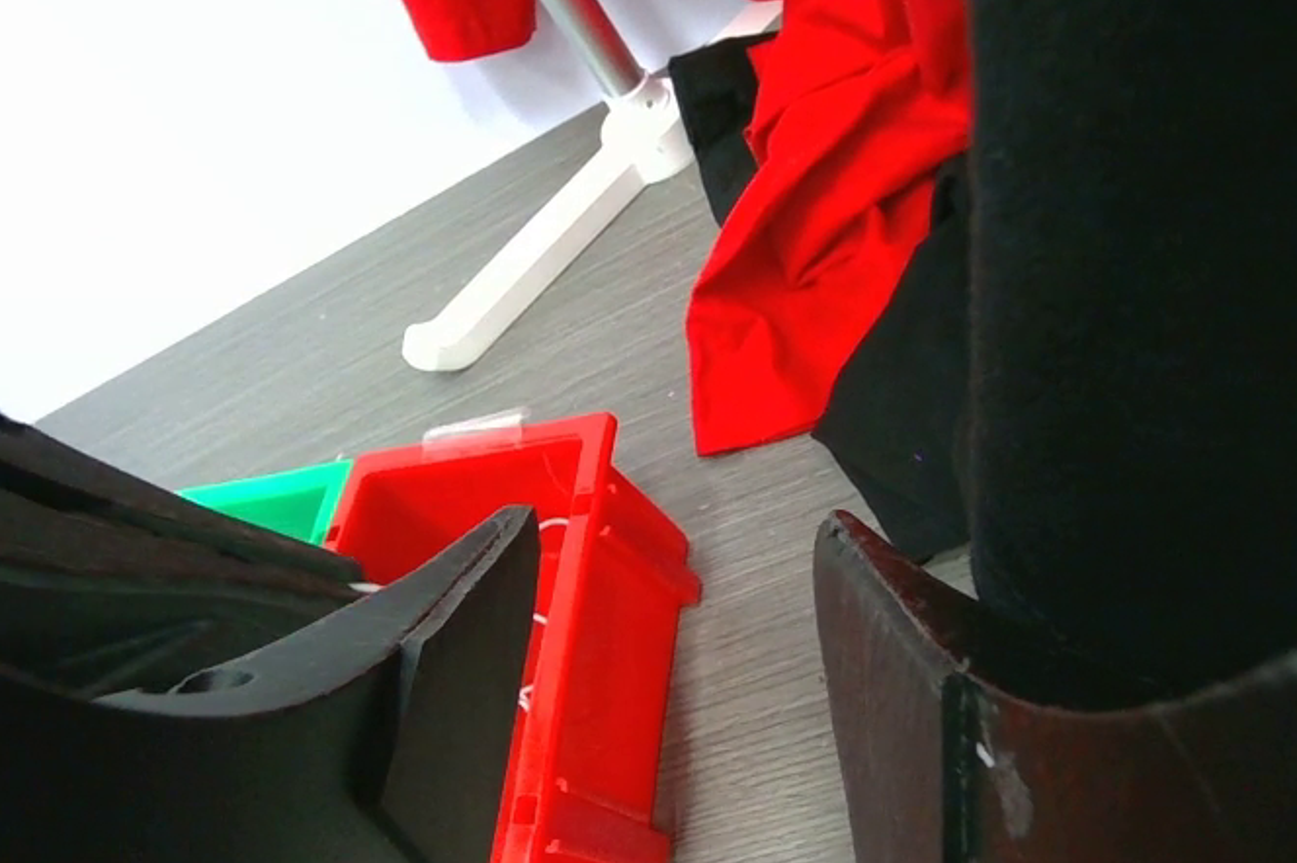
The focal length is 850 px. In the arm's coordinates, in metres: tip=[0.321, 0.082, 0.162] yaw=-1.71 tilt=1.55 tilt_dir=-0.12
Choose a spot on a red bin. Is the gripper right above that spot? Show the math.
Red bin: at (579, 836)
Spot straight below the gripper: (912, 757)
Error right in the picture ≈ -0.077 m
Error up in the picture ≈ -0.025 m
Picture right, in the arm's axes = (cos(yaw), sin(yaw)) = (cos(-1.71), sin(-1.71)) = (-0.139, -0.990)
Picture up, in the arm's axes = (-sin(yaw), cos(yaw)) = (0.990, -0.139)
Move = error right · picture right + error up · picture up = -0.077 · (-0.139, -0.990) + (-0.025) · (0.990, -0.139) = (-0.014, 0.080) m
New position = tip + move = (0.321, 0.082) + (-0.014, 0.080) = (0.307, 0.162) m
Length of the move = √((-0.014)² + 0.080²) = 0.081 m
Lined up (within 0.02 m)? 0.081 ≥ 0.02, so no
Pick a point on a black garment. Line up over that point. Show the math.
Black garment: at (883, 430)
Spot straight below the gripper: (912, 757)
Error right in the picture ≈ 0.015 m (measured in the arm's xy plane; from this camera angle, the point appears left of the landing spot)
Error up in the picture ≈ 0.099 m
Picture right, in the arm's axes = (cos(yaw), sin(yaw)) = (cos(-1.71), sin(-1.71)) = (-0.139, -0.990)
Picture up, in the arm's axes = (-sin(yaw), cos(yaw)) = (0.990, -0.139)
Move = error right · picture right + error up · picture up = 0.015 · (-0.139, -0.990) + 0.099 · (0.990, -0.139) = (0.096, -0.029) m
New position = tip + move = (0.321, 0.082) + (0.096, -0.029) = (0.417, 0.053) m
Length of the move = √(0.096² + (-0.029)²) = 0.100 m
Lined up already (within 0.02 m)? 0.100 ≥ 0.02, so no
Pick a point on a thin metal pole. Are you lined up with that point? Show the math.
Thin metal pole: at (561, 6)
Spot straight below the gripper: (912, 757)
Error right in the picture ≈ -0.083 m
Error up in the picture ≈ 0.337 m
Picture right, in the arm's axes = (cos(yaw), sin(yaw)) = (cos(-1.71), sin(-1.71)) = (-0.139, -0.990)
Picture up, in the arm's axes = (-sin(yaw), cos(yaw)) = (0.990, -0.139)
Move = error right · picture right + error up · picture up = -0.083 · (-0.139, -0.990) + 0.337 · (0.990, -0.139) = (0.345, 0.035) m
New position = tip + move = (0.321, 0.082) + (0.345, 0.035) = (0.666, 0.117) m
Length of the move = √(0.345² + 0.035²) = 0.347 m
Lined up (within 0.02 m)? 0.347 ≥ 0.02, so no
